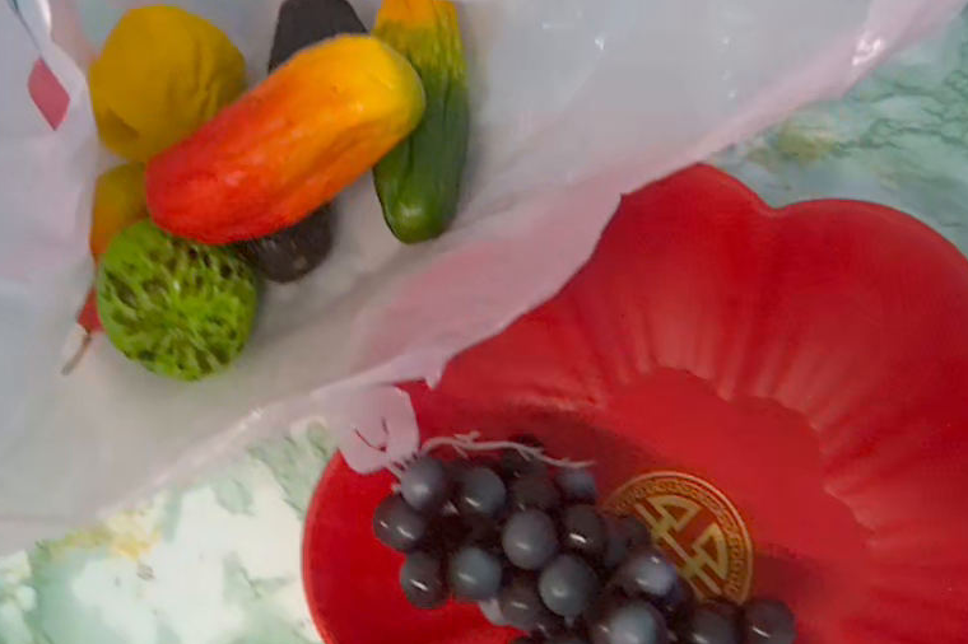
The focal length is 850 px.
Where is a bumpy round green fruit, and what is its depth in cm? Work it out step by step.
Position in the image: (176, 299)
Edge pixels: (149, 371), (193, 242)
Span in the image = sqrt((193 - 149)^2 + (371 - 242)^2) = 136 px
Physical span: about 5.8 cm
Depth = focal length * physical span / span in the image = 850 * 5.8 / 136 = 36.2 cm
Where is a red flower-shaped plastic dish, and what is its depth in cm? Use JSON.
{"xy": [953, 467], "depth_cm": 27.0}
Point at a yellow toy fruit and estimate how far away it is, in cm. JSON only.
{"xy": [163, 78], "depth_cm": 36.0}
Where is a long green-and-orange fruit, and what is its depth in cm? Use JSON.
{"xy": [423, 136], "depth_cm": 36.8}
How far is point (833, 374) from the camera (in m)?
0.306
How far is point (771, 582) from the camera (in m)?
0.308
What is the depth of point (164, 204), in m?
0.353
